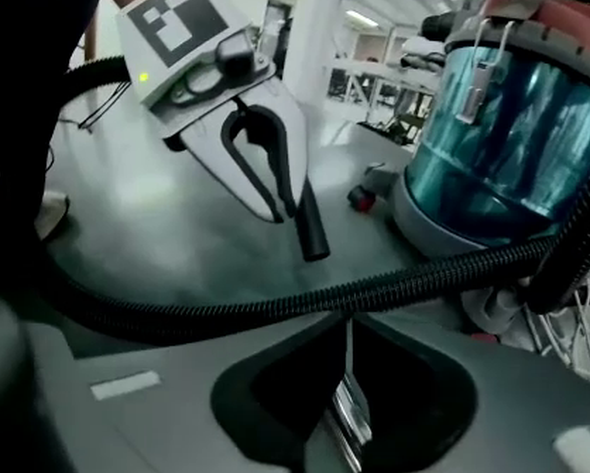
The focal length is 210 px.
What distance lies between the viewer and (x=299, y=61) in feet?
3.404

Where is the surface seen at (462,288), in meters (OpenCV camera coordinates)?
(0.150, 0.055, 0.158)

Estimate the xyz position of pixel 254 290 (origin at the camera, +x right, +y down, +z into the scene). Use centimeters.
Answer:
(-5.0, 6.5, 26.7)

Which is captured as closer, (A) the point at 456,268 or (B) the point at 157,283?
(A) the point at 456,268

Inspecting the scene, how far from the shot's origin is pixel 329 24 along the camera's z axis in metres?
0.886

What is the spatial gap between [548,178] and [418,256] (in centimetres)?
22.7

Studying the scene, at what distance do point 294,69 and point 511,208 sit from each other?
141.0 cm

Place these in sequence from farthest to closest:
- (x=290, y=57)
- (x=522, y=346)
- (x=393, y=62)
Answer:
(x=290, y=57)
(x=393, y=62)
(x=522, y=346)

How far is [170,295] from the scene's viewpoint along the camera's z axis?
251 millimetres

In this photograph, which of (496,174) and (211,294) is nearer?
(496,174)

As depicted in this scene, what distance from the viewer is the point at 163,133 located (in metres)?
0.139

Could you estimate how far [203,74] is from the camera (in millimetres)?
127

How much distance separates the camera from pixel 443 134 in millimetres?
197

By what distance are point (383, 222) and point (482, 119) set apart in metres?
0.259

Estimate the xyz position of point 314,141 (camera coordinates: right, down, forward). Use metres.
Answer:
(0.056, -0.321, 0.680)

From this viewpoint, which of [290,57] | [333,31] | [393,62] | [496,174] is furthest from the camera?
[290,57]

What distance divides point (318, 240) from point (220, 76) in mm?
147

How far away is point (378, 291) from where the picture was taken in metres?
0.185

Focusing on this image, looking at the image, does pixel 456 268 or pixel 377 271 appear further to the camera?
pixel 377 271

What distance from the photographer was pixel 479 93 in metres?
0.128

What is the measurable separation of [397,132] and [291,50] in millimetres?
893

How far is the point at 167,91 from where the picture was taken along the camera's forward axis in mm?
127

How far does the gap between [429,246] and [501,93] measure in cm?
19.9
